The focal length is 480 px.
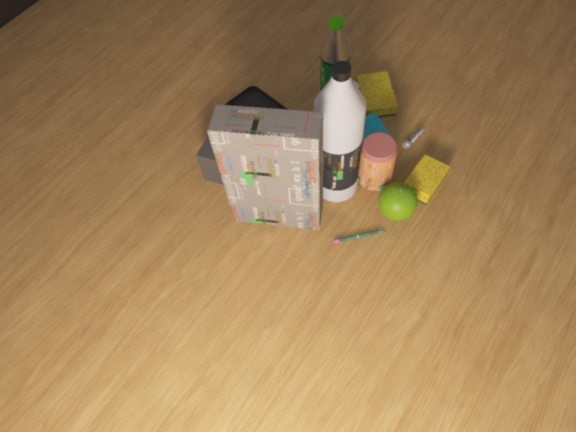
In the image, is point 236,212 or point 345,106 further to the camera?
point 236,212

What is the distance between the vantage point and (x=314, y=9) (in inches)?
51.68

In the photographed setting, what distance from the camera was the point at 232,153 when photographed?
78.4 cm

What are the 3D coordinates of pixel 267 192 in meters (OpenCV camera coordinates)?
(-0.038, -0.043, 0.865)

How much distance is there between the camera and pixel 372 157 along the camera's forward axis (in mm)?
907

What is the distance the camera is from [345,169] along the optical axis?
89.5 cm

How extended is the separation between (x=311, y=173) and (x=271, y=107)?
393 millimetres

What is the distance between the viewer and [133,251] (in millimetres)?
954

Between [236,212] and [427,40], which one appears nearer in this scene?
[236,212]

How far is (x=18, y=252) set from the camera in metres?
0.969

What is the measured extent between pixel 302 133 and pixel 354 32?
64.8 centimetres

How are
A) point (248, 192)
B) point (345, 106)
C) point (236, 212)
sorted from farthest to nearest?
point (236, 212) → point (248, 192) → point (345, 106)

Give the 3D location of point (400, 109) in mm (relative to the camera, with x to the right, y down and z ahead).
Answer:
(258, -243, 1106)

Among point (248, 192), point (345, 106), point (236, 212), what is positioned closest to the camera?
point (345, 106)

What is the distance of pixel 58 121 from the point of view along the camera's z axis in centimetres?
115.6

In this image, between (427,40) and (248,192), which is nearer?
(248,192)

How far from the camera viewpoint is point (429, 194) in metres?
0.941

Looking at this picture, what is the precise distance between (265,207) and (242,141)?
0.191 metres

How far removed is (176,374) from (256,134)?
43.7 centimetres

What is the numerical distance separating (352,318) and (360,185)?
294 millimetres

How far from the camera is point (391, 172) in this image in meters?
0.953

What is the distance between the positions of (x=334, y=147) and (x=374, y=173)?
13.8cm

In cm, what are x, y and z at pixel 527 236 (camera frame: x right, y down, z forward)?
(45.8, 3.9, 91.8)
